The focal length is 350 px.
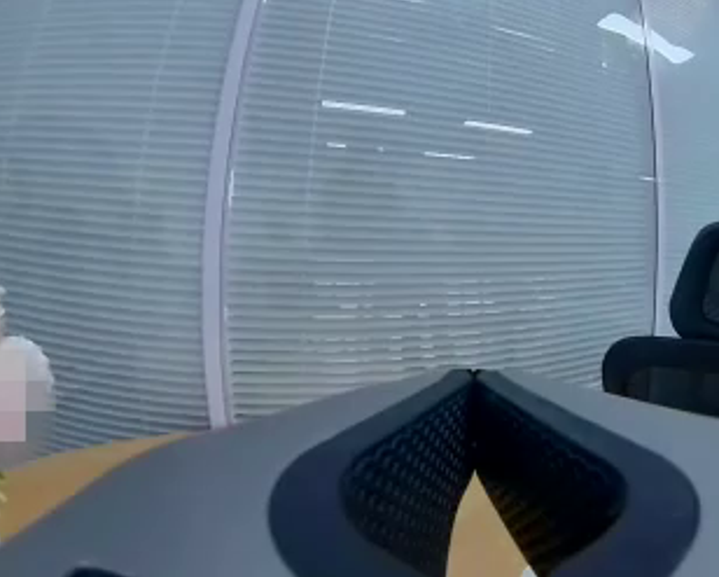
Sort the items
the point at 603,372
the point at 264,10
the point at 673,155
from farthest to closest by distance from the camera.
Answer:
the point at 673,155 > the point at 264,10 > the point at 603,372

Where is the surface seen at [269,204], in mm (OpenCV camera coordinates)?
(-183, -160, 716)

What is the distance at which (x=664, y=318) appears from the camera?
0.801 metres

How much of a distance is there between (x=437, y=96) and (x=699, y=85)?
992 millimetres

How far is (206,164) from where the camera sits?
2.269 feet

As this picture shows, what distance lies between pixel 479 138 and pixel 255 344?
646 mm

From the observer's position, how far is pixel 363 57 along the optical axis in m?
0.664

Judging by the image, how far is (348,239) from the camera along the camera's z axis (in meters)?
0.731

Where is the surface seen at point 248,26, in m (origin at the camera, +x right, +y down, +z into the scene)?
(-0.274, -0.524, 0.642)

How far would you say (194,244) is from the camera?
0.716 metres

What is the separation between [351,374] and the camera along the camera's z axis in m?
0.777

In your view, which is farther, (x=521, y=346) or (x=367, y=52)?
(x=521, y=346)

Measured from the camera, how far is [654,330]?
2.650 feet

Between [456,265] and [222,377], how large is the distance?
53.2 cm

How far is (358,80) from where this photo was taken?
2.213 feet

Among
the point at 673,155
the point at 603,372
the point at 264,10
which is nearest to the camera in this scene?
the point at 603,372

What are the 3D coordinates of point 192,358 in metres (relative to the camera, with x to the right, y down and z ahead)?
(-0.337, 0.147, 0.749)

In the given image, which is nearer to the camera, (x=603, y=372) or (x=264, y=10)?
(x=603, y=372)

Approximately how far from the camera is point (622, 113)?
692mm

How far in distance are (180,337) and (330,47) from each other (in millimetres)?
664

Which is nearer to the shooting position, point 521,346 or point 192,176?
point 192,176

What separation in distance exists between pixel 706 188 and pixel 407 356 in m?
1.083

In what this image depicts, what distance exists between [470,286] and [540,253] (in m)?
0.192
